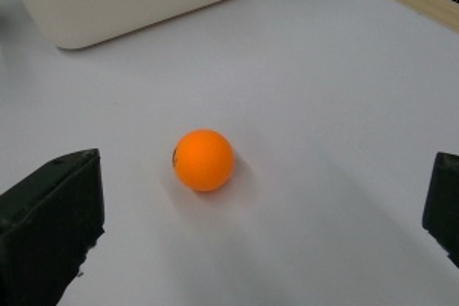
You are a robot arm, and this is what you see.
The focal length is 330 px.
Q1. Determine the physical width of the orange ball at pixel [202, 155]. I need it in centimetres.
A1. 3.7

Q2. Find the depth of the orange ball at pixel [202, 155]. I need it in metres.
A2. 0.197

